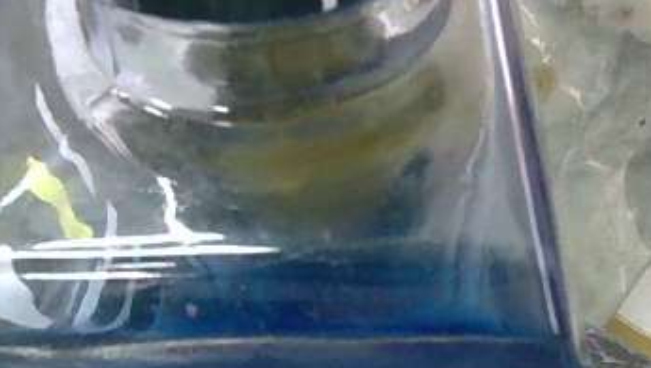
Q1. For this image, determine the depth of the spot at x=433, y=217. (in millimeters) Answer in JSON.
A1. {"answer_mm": 78}

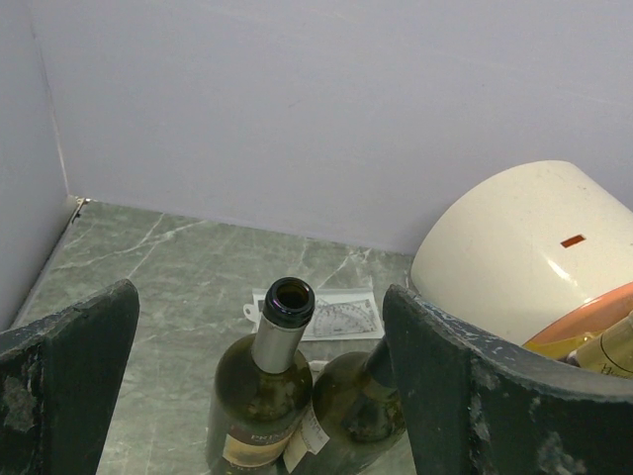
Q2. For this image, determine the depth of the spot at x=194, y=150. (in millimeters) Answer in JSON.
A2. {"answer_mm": 585}

